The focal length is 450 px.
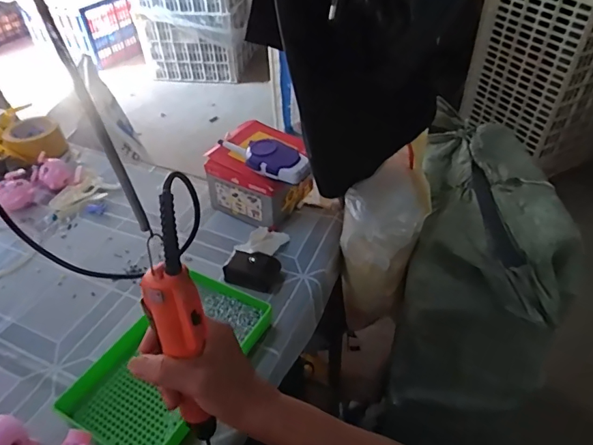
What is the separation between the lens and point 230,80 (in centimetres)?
260.8

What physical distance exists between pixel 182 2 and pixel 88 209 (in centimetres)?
195.7

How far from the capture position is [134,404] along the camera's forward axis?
0.521 m

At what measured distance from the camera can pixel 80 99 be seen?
3.720 ft

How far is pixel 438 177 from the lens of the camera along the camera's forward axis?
2.712 ft

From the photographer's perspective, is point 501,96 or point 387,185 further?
point 501,96

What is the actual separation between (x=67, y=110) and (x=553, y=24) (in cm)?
140.4

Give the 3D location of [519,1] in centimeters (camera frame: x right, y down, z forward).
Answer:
(69.4, -68.8, 138.7)

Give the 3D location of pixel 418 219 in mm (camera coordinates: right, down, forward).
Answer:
(176, -4, 643)

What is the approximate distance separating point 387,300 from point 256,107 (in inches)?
73.41

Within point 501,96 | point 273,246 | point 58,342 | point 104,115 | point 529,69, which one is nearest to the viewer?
point 58,342

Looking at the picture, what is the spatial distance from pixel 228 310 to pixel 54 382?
23.0 cm

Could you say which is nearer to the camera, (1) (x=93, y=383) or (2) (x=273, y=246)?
(1) (x=93, y=383)

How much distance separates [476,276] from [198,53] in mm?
2349

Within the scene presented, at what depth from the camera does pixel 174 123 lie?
2.385 metres

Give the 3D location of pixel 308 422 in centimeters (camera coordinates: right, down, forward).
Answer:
(0.9, 16.3, 36.2)

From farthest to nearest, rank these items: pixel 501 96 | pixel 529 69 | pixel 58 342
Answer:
pixel 501 96 → pixel 529 69 → pixel 58 342

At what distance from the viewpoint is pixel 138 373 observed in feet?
1.117

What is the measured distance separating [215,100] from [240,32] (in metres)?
0.393

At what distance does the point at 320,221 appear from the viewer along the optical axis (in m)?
0.754

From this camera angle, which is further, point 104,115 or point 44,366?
point 104,115

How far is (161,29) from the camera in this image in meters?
2.497

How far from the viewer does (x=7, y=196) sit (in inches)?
31.13
